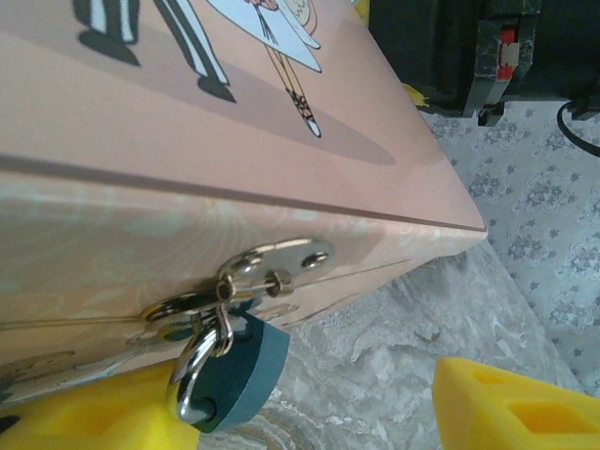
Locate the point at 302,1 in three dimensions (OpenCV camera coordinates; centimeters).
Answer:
(0.1, -6.5, 11.7)

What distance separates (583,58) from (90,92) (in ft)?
0.67

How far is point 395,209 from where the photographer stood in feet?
0.27

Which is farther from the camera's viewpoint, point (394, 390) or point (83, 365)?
point (394, 390)

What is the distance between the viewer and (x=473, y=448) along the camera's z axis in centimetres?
7.0

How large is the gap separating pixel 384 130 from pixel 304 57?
0.101 feet

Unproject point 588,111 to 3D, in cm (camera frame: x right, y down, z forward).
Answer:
(13.8, -5.4, 18.7)

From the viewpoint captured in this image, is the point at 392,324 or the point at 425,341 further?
the point at 425,341

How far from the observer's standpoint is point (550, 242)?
0.59 m

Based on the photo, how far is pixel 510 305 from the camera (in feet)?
1.59

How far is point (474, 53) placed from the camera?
0.17m

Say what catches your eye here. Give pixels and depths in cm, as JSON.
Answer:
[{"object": "small bluish-grey metal padlock", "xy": [245, 375], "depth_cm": 6.9}]

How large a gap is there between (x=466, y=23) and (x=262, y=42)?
151mm

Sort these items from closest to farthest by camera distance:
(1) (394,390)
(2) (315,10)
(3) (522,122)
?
1. (2) (315,10)
2. (1) (394,390)
3. (3) (522,122)

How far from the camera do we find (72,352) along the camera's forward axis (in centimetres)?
6.9

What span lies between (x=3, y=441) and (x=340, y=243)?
5.8cm

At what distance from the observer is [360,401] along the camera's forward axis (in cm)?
18.0

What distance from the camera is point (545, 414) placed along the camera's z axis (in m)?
0.07
